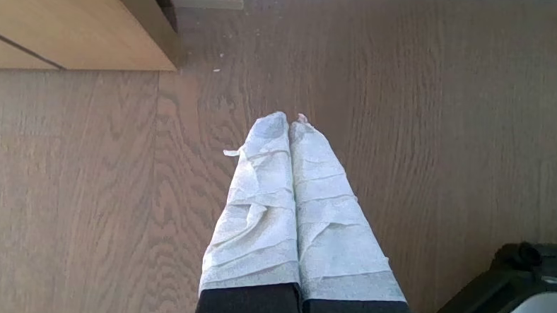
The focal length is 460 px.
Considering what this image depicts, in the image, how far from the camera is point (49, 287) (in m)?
0.628

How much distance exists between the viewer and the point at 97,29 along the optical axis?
0.431 m

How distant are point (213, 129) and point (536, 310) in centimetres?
42.9

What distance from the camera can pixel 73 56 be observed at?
1.780 ft

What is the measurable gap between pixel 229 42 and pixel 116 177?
25.1 centimetres

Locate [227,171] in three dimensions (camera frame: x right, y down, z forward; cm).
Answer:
(-7.4, 2.1, 64.9)

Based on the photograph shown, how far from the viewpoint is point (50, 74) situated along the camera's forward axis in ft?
2.067

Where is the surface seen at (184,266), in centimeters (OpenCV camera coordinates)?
(-13.4, 15.6, 64.0)

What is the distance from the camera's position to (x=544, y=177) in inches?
26.62

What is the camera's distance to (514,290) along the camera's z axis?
1.346ft

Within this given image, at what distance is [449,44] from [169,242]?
0.486m

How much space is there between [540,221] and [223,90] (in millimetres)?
483

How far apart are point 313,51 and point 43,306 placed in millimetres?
530

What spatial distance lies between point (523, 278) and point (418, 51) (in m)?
0.356

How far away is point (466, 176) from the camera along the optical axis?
2.198ft

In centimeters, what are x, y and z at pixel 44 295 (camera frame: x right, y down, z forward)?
(-33.5, 19.9, 62.8)

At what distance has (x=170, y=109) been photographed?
645 millimetres

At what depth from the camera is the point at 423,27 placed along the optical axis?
670 millimetres
